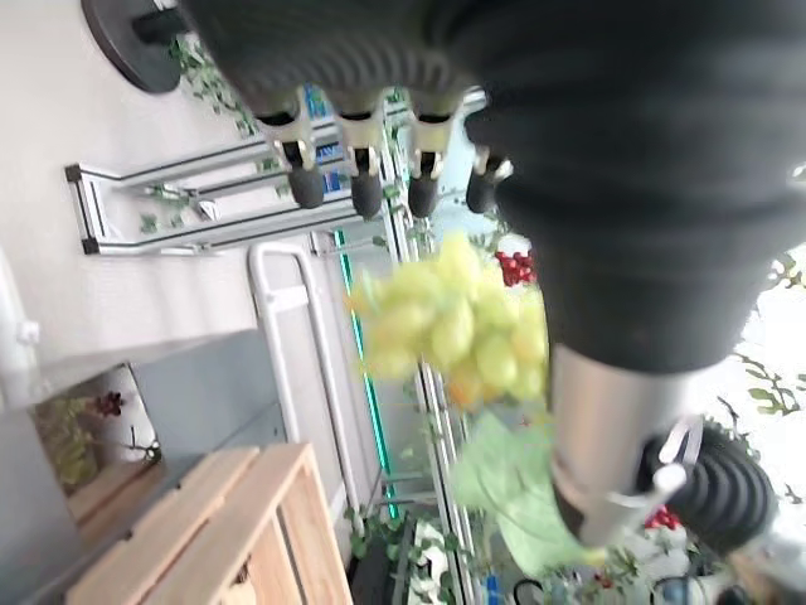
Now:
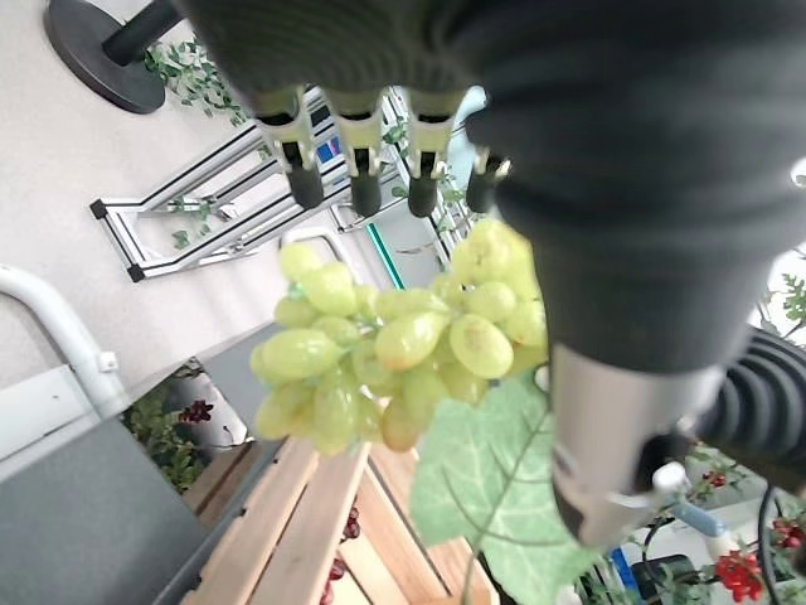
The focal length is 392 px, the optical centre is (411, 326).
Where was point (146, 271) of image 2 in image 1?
[102, 247]
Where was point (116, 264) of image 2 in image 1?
[72, 231]
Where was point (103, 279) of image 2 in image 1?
[53, 243]
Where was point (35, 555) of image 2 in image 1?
out of view
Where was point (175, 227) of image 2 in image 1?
[147, 210]
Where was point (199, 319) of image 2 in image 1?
[142, 308]
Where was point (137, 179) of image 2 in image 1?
[125, 155]
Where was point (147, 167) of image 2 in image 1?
[138, 145]
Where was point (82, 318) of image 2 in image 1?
[16, 278]
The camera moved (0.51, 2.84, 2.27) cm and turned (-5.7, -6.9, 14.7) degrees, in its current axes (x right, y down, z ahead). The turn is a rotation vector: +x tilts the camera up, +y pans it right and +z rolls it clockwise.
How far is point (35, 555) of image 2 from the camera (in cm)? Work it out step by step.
In image 1: out of view, so can't triangulate
Estimated depth ≈ 25.8 cm
